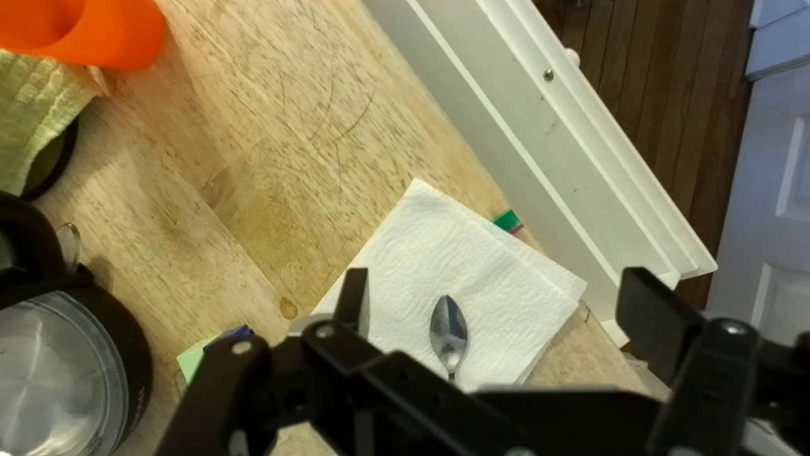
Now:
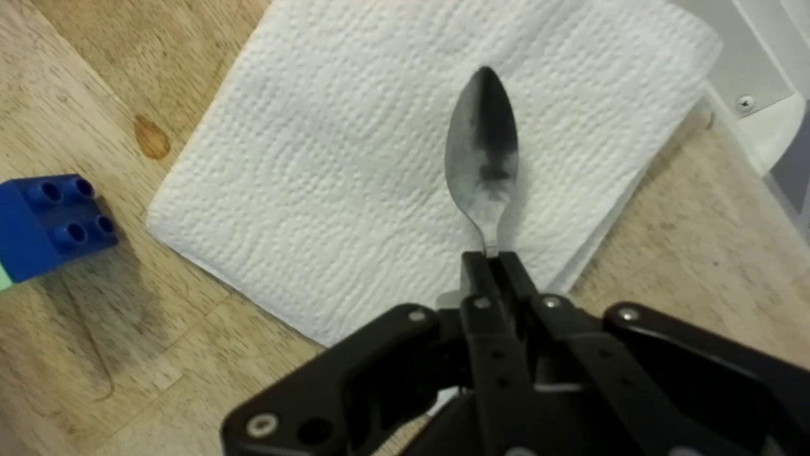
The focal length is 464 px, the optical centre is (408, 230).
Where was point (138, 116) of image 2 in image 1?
[282, 297]
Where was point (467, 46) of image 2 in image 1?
[455, 278]
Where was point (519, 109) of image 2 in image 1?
[481, 310]
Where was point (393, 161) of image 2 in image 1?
[415, 329]
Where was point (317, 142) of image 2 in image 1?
[376, 320]
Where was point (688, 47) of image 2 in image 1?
[567, 287]
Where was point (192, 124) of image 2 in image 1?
[311, 303]
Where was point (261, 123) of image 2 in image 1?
hidden
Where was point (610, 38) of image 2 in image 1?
[528, 280]
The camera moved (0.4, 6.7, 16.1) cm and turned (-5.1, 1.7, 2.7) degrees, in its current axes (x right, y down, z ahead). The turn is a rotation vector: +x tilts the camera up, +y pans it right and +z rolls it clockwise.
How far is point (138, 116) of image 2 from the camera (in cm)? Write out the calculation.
Match in image 1: (282, 297)
Lens distortion: small
Without the rotation = (282, 297) rotated by (5.1, -1.7, -2.7) degrees = (271, 262)
Disparity in y = 262 - 116 = 146 px
Pixels from centre = 262 - 230 = 32 px
Depth = (focal length * move down - pixels from centre * move ahead) / disparity = (464 * 6.7 - 32 * 16.1) / 146 = (3108.8 - 515.2) / 146 = 2593.6 / 146 = 17.8 cm
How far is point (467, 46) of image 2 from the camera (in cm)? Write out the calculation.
Match in image 1: (455, 278)
Lens distortion: small
Without the rotation = (455, 278) rotated by (5.1, -1.7, -2.7) degrees = (442, 235)
Disparity in y = 235 - 46 = 189 px
Pixels from centre = 235 - 230 = 5 px
Depth = (focal length * move down - pixels from centre * move ahead) / disparity = (464 * 6.7 - 5 * 16.1) / 189 = (3108.8 - 80.5) / 189 = 3028.3 / 189 = 16.0 cm
